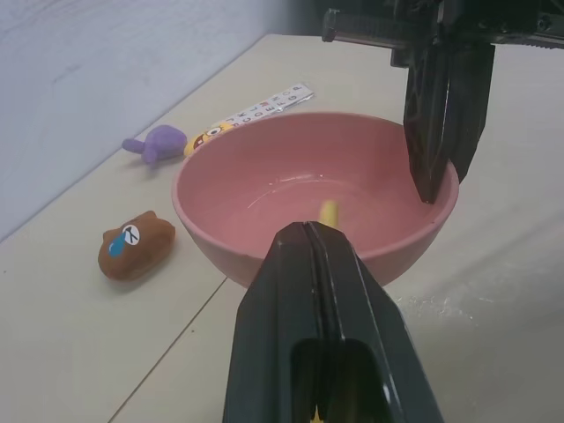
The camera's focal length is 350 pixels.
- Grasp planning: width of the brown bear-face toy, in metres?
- 0.064 m
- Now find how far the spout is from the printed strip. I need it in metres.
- 0.500 m
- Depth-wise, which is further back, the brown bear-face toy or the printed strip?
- the printed strip
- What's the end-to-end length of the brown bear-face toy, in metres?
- 0.093 m
